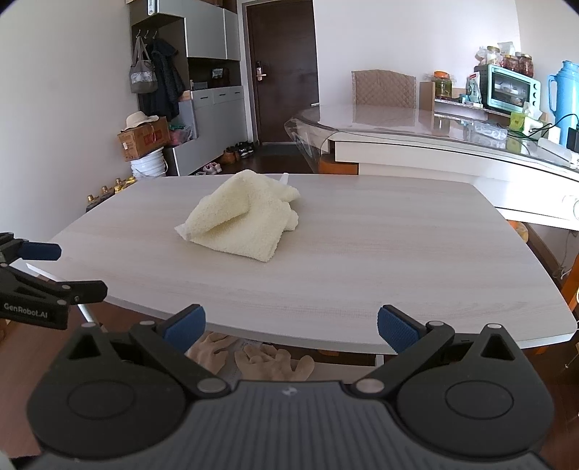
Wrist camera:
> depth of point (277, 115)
Somewhere near 3.39 m.
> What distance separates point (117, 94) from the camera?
1.64 m or so.
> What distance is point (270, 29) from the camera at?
It's about 2.73 m away.
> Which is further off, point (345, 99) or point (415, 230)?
Point (345, 99) is farther.
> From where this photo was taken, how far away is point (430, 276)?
I'd estimate 0.25 m.
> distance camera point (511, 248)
Approximately 0.27 m.
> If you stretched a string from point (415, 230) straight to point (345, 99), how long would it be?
I'd say 1.76 m.
